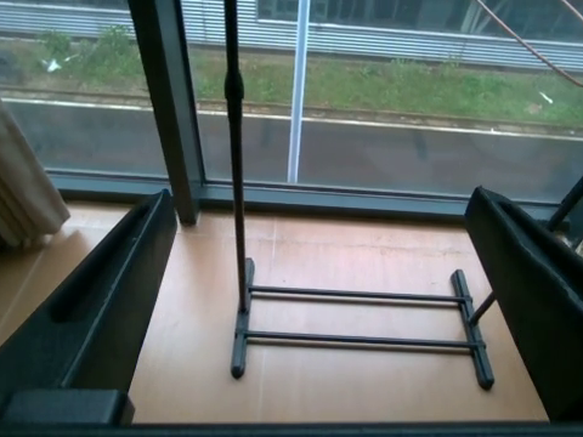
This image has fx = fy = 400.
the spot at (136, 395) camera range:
1.12 meters
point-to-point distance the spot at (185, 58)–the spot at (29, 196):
0.68 meters
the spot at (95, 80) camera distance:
1.26 meters
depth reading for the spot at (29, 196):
1.29 meters
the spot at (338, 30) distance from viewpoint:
1.11 meters
